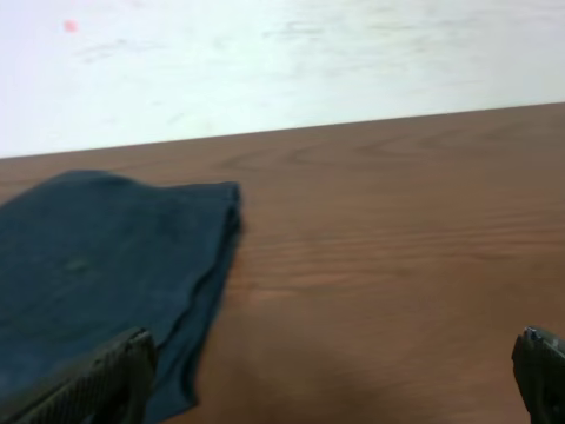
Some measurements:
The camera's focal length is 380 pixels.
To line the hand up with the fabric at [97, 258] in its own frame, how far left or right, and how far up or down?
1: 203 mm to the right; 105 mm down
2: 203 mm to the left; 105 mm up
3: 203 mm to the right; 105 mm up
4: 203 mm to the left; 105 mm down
4
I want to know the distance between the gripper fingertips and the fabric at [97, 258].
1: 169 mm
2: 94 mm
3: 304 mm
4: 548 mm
3
